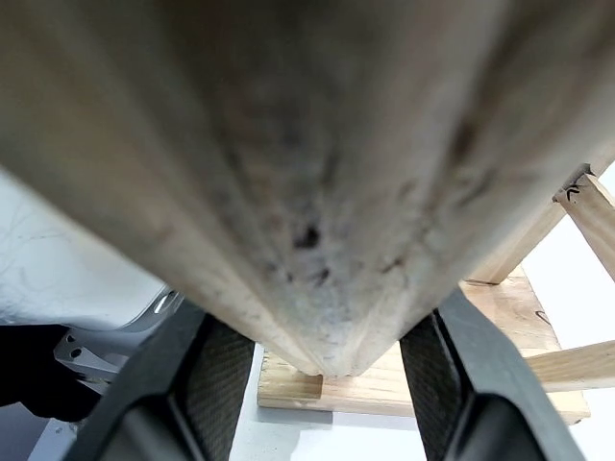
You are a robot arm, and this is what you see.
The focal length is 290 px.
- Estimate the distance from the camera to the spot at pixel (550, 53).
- approx. 3.6 centimetres
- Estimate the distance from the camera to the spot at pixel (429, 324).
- approx. 6.6 centimetres
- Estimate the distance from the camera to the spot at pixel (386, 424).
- approx. 21.0 centimetres
